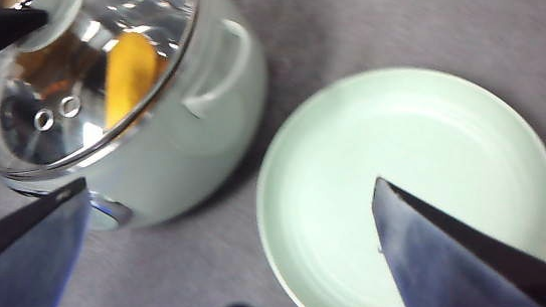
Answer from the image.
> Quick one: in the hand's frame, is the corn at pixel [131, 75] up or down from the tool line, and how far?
55mm down.
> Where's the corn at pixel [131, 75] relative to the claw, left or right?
Left.
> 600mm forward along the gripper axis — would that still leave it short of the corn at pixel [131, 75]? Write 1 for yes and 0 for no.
0
